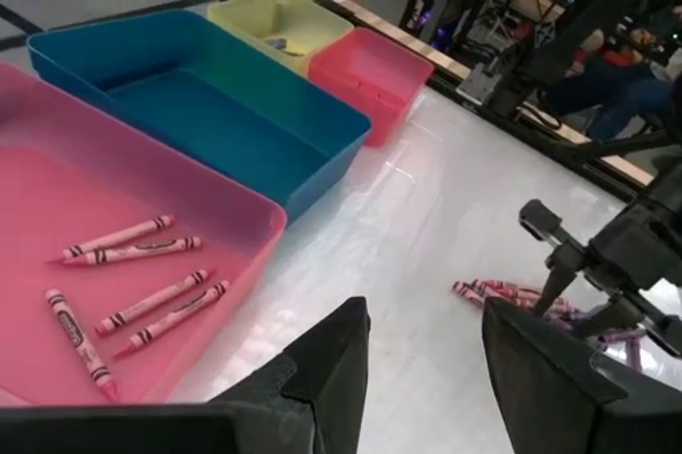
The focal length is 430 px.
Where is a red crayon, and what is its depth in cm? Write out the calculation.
Position in the image: (149, 333)
Edges: (115, 356), (228, 283)
Size in the image = √((228 - 115)² + (356 - 283)²) = 135 px
Real size ≈ 8.9 cm
Depth = focal length · real size / size in the image = 430 · 8.9 / 135 = 28.3 cm
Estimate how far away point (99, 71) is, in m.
0.416
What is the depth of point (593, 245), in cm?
37.4
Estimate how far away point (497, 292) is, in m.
0.442
